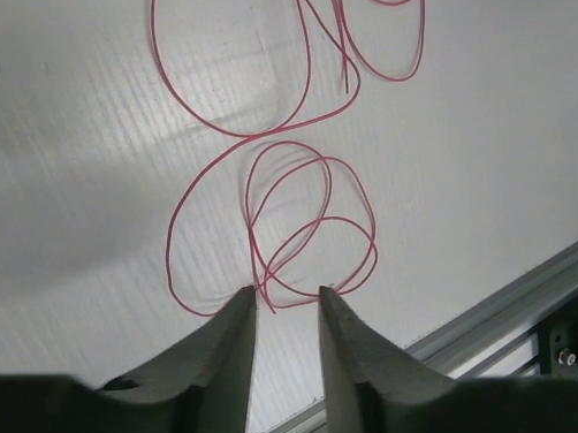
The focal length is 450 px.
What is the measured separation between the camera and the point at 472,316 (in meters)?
0.32

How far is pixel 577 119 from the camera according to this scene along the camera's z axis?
0.32 metres

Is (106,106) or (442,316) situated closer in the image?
(106,106)

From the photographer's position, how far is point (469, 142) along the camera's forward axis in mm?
276

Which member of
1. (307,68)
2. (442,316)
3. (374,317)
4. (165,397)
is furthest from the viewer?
(442,316)

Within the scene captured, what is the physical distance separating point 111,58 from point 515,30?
0.23 meters

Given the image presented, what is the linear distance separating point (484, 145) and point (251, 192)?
159 millimetres

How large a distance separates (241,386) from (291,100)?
0.494 feet

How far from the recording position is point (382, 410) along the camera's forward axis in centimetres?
4.4

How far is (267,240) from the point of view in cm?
22.7

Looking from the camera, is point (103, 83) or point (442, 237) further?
point (442, 237)

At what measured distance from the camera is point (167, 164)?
197 mm

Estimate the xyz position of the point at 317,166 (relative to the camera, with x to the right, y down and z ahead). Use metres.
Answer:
(0.013, -0.025, 0.231)

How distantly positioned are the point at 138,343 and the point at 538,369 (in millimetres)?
331

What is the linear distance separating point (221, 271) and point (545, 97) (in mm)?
243

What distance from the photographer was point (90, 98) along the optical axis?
7.06 inches

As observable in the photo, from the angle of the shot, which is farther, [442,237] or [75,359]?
[442,237]

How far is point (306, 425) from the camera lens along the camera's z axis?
266 mm

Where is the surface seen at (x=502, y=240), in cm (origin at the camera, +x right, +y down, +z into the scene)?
(14.8, 1.7, 31.0)

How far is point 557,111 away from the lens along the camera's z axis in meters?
0.31

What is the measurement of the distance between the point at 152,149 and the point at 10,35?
6.4cm

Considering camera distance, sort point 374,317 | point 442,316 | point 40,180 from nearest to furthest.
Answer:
1. point 40,180
2. point 374,317
3. point 442,316

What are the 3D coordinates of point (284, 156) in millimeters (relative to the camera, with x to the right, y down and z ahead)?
(-3, -29, 222)
